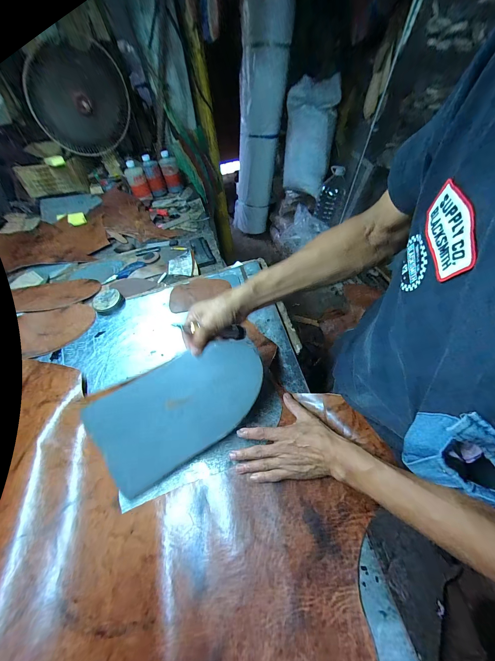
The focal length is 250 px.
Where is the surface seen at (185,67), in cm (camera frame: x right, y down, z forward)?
(-22.7, -95.7, 92.2)

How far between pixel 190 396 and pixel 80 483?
9.56 inches

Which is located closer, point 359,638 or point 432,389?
point 432,389

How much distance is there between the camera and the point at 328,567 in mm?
333

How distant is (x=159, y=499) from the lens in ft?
1.331

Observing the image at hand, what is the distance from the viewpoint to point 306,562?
0.338 m

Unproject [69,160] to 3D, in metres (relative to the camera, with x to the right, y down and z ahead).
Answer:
(-0.723, -0.688, 1.026)

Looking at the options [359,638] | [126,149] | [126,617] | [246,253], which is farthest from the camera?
[246,253]

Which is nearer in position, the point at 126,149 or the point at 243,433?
the point at 243,433

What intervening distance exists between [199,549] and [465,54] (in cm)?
166.7

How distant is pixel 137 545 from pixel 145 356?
1.107 feet

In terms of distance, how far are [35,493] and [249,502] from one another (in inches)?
13.52

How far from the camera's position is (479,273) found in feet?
0.619

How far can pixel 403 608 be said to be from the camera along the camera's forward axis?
0.895 metres

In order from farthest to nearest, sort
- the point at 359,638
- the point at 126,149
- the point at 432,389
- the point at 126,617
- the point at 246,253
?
1. the point at 246,253
2. the point at 126,149
3. the point at 126,617
4. the point at 359,638
5. the point at 432,389

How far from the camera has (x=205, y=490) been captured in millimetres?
409

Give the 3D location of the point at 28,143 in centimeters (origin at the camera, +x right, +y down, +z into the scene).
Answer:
(-98.0, -83.5, 113.3)

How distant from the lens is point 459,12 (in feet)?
2.985

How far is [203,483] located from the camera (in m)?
0.414

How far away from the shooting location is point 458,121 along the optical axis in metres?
0.203

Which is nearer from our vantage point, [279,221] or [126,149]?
[126,149]

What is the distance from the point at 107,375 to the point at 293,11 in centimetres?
218.3

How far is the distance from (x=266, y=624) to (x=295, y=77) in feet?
9.339
